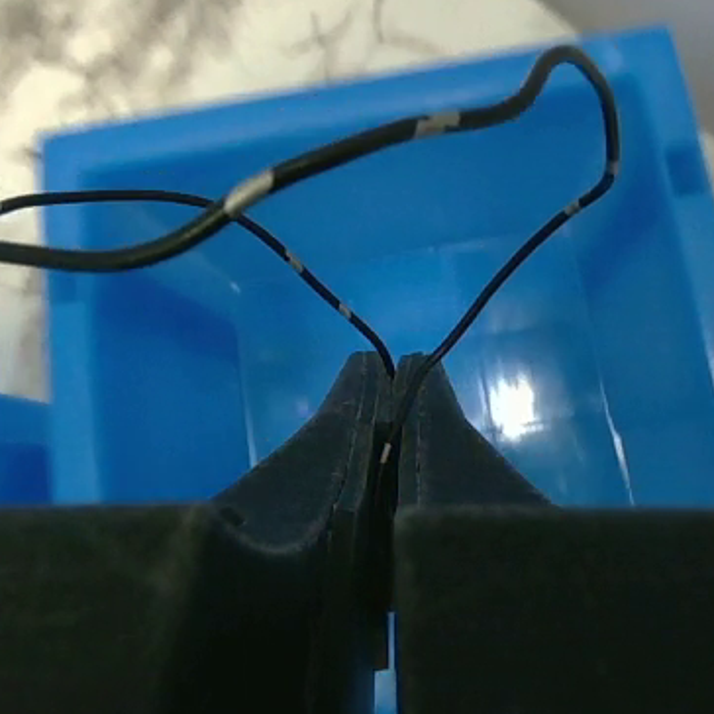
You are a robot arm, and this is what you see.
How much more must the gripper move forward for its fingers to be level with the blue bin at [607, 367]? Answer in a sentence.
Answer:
In the pointing direction, the distance still to close between the jaws and the blue bin at [607, 367] is 6.1 cm.
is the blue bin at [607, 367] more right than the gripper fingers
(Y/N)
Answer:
Y.
